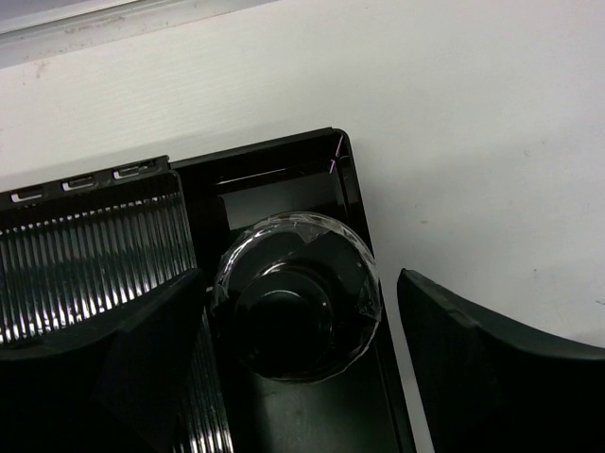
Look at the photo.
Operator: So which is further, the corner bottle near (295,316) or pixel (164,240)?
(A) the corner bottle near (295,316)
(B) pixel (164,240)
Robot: (B)
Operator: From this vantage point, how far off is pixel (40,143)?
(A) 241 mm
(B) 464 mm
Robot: (A)
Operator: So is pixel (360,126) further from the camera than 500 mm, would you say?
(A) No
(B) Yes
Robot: (A)
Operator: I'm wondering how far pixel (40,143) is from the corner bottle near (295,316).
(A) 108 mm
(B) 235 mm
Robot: (B)
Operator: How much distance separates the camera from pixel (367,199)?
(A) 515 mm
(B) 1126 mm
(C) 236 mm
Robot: (C)
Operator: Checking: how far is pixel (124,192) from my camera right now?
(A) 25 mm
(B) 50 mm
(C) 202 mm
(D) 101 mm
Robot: (C)
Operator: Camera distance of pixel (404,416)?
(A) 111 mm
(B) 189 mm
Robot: (B)
